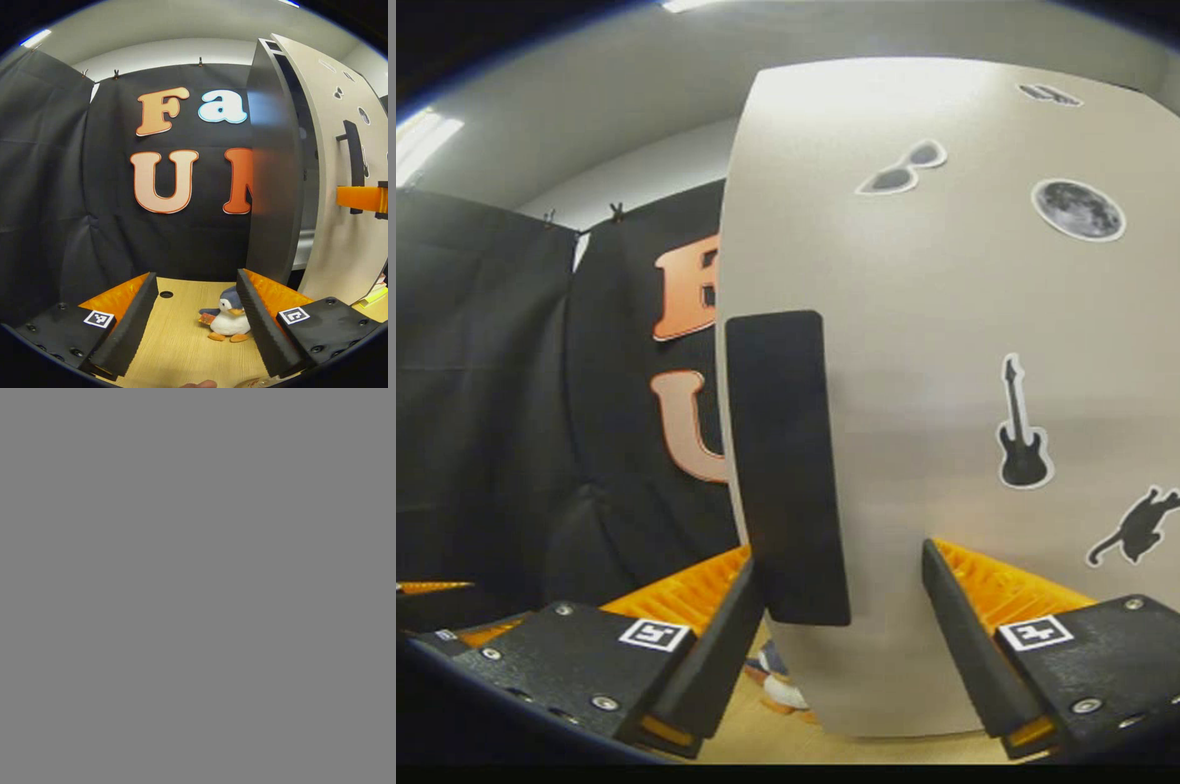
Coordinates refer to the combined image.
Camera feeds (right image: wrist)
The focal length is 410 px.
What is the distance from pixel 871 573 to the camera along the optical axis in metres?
0.137

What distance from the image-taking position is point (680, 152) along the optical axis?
1.634 m

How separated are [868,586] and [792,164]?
210mm

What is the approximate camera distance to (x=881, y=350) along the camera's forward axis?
142mm

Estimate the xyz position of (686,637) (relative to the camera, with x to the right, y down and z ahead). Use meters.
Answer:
(-0.025, 0.061, 0.071)

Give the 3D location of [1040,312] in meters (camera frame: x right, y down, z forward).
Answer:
(0.094, -0.035, 0.126)

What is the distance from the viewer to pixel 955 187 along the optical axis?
139mm

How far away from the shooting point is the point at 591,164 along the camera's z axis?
1716 millimetres

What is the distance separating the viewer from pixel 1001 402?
0.130 metres

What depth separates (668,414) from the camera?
38.95 inches

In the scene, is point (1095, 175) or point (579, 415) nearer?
point (1095, 175)

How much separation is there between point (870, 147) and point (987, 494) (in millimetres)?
178

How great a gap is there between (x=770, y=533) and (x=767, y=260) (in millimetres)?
117

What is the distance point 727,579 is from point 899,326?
0.117 metres

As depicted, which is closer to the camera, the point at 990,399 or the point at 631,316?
the point at 990,399

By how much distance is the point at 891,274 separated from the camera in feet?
0.470
